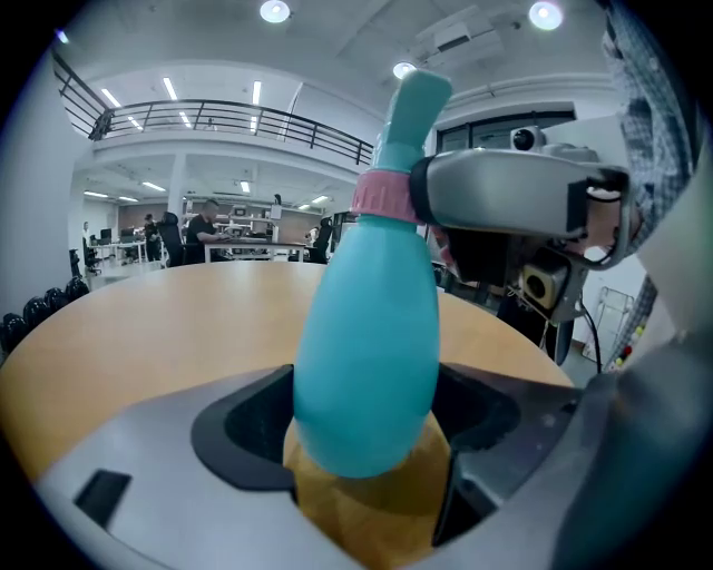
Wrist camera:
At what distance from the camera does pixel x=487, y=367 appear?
16.7 cm

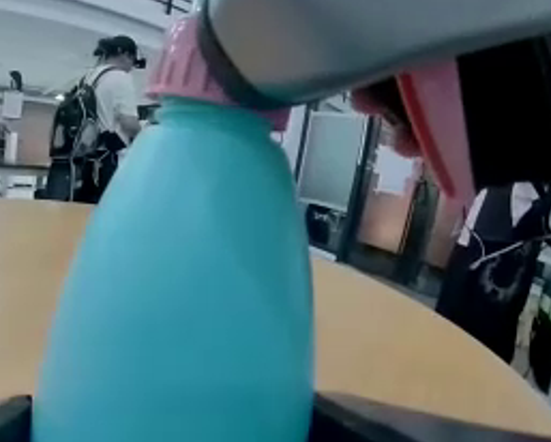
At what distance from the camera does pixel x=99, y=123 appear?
146.2 cm

